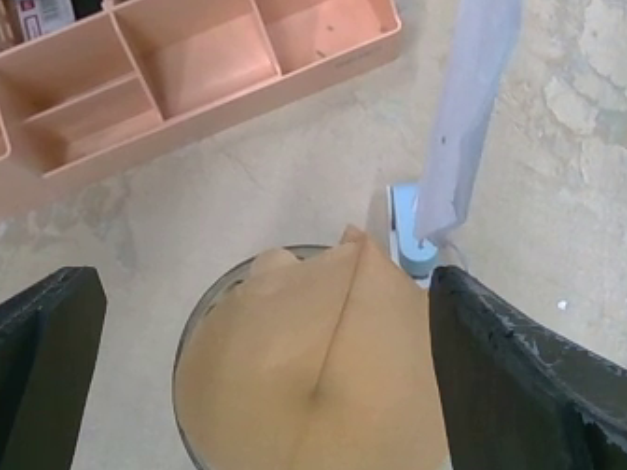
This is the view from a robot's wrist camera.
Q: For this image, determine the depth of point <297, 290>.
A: approx. 0.292m
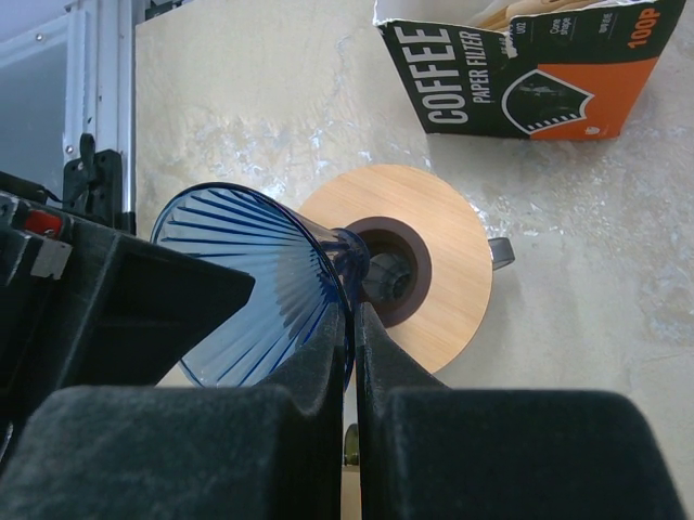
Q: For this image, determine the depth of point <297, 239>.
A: approx. 0.193m
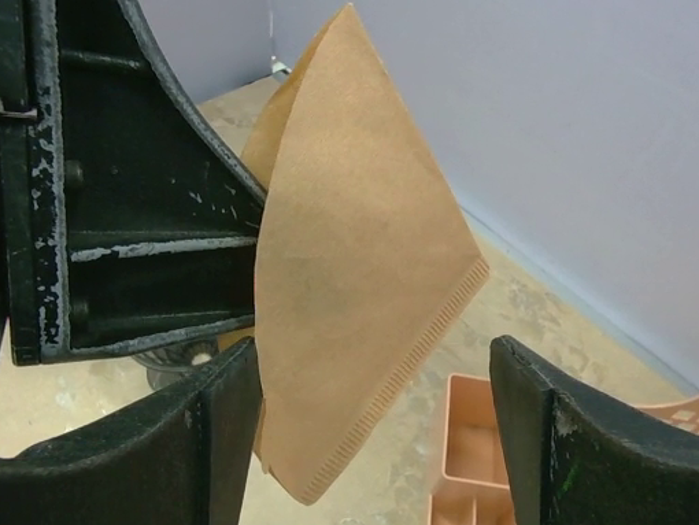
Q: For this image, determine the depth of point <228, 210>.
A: approx. 0.138m
